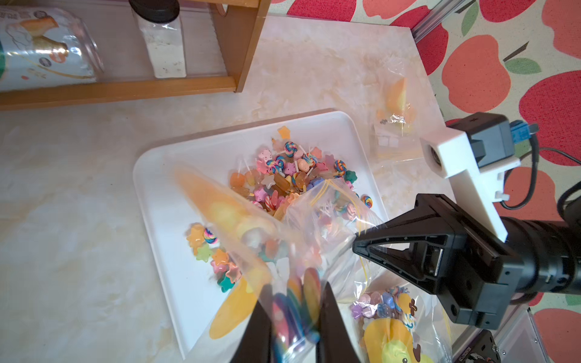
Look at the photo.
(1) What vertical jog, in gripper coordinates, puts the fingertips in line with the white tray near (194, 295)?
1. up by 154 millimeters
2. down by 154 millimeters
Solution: 2. down by 154 millimeters
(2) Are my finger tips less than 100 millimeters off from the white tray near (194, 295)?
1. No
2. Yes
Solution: 1. No
